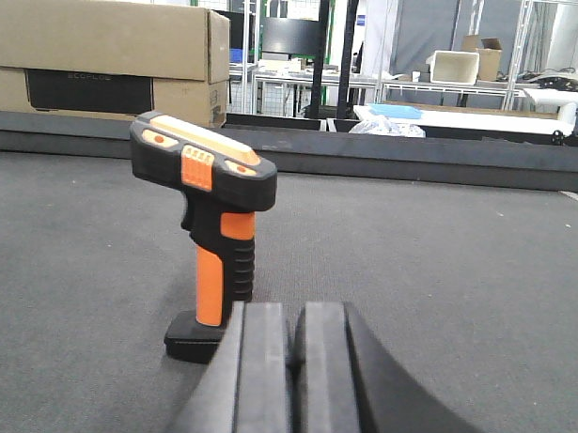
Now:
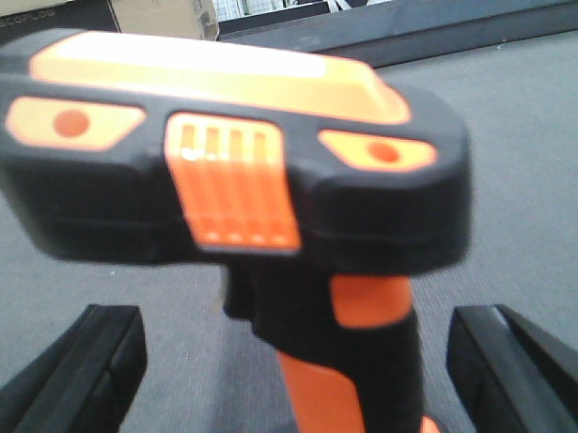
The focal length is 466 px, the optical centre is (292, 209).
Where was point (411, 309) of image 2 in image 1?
[249, 241]
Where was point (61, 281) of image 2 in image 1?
[76, 243]
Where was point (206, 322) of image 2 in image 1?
[161, 278]
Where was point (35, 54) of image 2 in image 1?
[151, 118]
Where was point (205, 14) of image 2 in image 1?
[218, 107]
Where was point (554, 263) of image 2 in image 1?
[363, 291]
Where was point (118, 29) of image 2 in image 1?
[153, 100]
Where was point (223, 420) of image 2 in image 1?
[157, 315]
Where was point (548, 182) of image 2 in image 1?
[387, 258]
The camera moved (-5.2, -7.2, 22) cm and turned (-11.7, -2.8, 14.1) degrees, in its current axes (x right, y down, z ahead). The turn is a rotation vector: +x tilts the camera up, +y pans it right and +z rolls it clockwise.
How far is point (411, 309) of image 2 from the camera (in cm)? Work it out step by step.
Match in image 1: (249, 241)
Lens distortion: small
With the camera's turn undone = (249, 241) rotated by (11.7, 2.8, -14.1) degrees = (269, 153)
Parallax in y = 153 - 309 = -156 px
Pixels from centre = 153 - 209 = -56 px
Depth = (focal length × move down - pixels from centre × move ahead) / parallax = (466 × (-7.2) - (-56) × 22) / (-156) = (-3355.2 - (-1232)) / (-156) = -2123.2 / (-156) = 13.6 cm
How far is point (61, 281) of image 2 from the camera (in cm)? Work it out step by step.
Match in image 1: (76, 243)
Lens distortion: small
With the camera's turn undone = (76, 243) rotated by (11.7, 2.8, -14.1) degrees = (107, 196)
Parallax in y = 196 - 281 = -85 px
Pixels from centre = 196 - 209 = -13 px
Depth = (focal length × move down - pixels from centre × move ahead) / parallax = (466 × (-7.2) - (-13) × 22) / (-85) = (-3355.2 - (-286)) / (-85) = -3069.2 / (-85) = 36.1 cm
